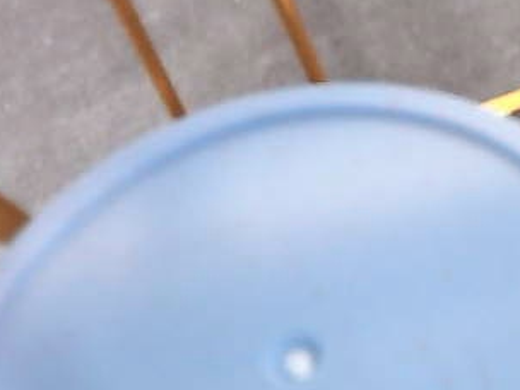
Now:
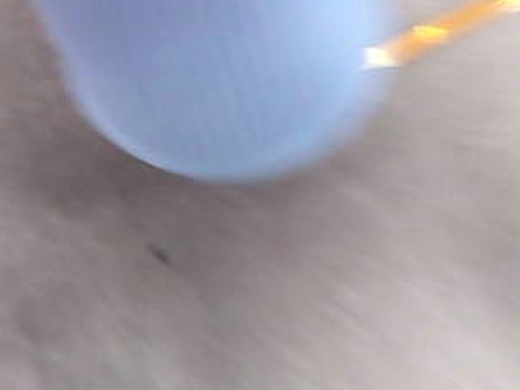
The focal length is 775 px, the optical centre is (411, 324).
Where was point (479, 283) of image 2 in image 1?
out of view
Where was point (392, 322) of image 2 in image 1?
out of view
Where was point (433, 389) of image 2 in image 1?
out of view
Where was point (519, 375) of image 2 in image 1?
out of view
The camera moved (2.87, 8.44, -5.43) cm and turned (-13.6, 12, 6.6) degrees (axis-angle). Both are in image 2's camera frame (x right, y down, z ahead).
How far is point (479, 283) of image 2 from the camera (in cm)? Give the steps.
In image 1: out of view, so can't triangulate
Depth by eye ≈ 26.4 cm
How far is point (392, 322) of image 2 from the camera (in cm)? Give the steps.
In image 1: out of view, so can't triangulate
Depth by eye ≈ 26.0 cm
